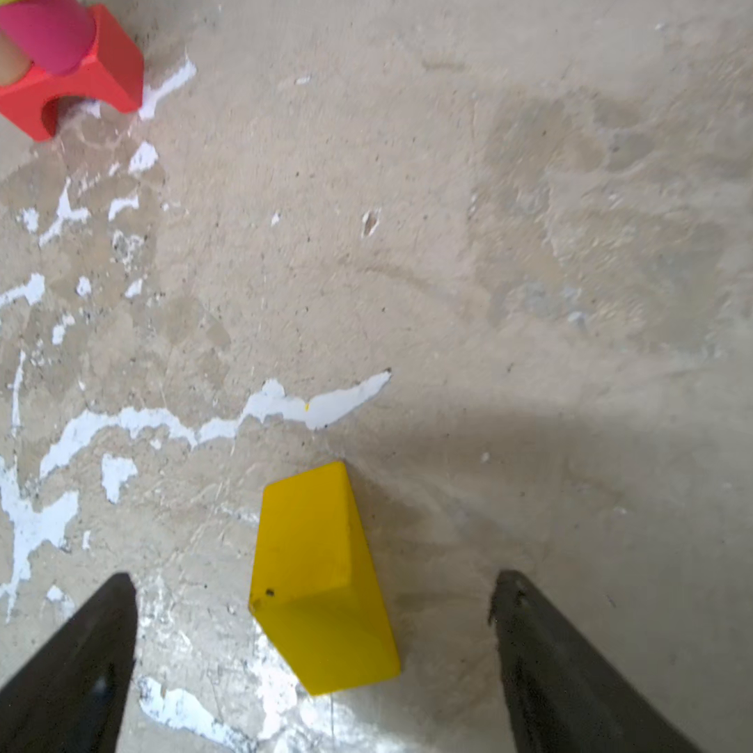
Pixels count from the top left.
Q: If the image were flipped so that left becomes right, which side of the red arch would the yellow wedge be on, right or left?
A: Left
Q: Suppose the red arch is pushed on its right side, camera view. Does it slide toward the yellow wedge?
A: No
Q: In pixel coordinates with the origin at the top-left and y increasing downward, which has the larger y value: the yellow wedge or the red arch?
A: The yellow wedge
